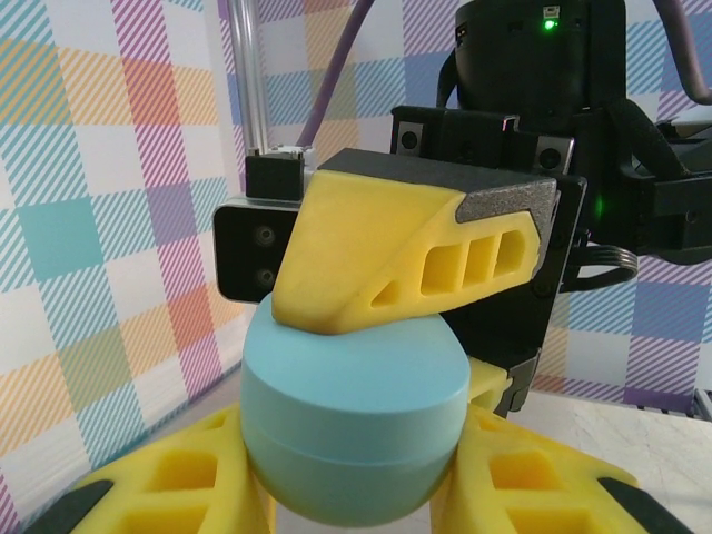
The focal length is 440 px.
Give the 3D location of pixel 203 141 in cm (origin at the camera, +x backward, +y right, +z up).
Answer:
(-73.2, -24.6, 21.3)

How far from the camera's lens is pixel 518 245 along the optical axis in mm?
100

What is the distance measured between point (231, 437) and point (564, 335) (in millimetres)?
740

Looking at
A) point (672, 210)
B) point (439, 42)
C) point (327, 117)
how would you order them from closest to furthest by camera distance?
point (672, 210), point (439, 42), point (327, 117)

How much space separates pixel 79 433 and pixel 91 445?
2.8 cm

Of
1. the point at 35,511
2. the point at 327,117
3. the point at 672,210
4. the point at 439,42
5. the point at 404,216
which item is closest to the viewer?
the point at 404,216

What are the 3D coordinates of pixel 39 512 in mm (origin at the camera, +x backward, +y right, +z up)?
(-517, -370, -291)

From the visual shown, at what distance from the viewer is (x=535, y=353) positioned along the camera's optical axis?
0.131m

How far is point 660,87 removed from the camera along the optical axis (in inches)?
22.55

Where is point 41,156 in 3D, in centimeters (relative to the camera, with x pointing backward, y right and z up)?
(-50.1, -35.7, 13.0)

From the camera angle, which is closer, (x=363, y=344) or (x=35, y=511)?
(x=363, y=344)

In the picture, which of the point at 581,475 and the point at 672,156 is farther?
the point at 672,156

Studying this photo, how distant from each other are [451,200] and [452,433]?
0.041 meters

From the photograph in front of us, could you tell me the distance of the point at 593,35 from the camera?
0.590ft

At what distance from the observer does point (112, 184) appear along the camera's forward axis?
1.921 ft

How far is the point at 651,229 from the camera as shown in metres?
0.187

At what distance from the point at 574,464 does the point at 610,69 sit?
18.5cm

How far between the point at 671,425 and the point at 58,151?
33.51 inches

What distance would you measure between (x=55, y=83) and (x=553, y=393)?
83.9 centimetres

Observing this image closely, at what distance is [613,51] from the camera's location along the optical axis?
0.606 feet

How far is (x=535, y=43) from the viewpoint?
17.3 centimetres

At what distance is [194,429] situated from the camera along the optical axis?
75mm

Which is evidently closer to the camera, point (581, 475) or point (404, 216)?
point (581, 475)
